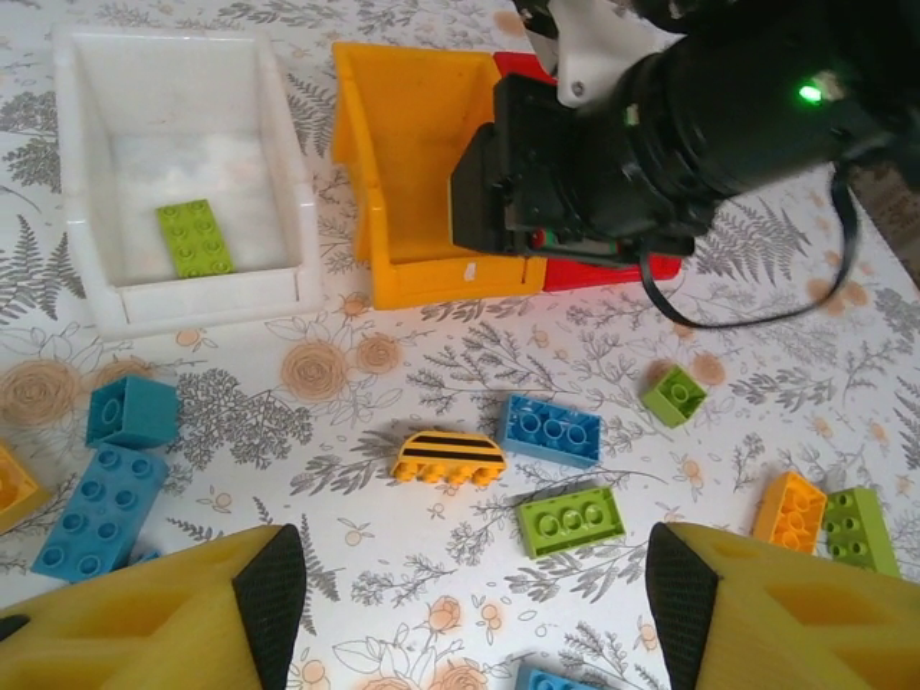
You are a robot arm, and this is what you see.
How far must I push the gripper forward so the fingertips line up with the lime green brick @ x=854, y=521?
Around 9 inches forward.
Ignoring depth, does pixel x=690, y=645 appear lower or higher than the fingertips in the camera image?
In the camera image, pixel x=690, y=645 appears lower than the fingertips.
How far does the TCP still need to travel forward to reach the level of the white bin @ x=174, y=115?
About 13 inches.
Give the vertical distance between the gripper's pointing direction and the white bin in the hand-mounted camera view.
Moving 2 inches up aligns it.
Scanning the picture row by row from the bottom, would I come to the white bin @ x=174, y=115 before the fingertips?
No.
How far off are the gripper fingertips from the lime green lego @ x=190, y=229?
My estimate: 13 inches.
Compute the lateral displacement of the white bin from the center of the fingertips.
Close to 8 inches left.
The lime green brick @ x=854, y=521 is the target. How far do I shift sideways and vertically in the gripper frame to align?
Move the gripper 10 inches right and 8 inches down.
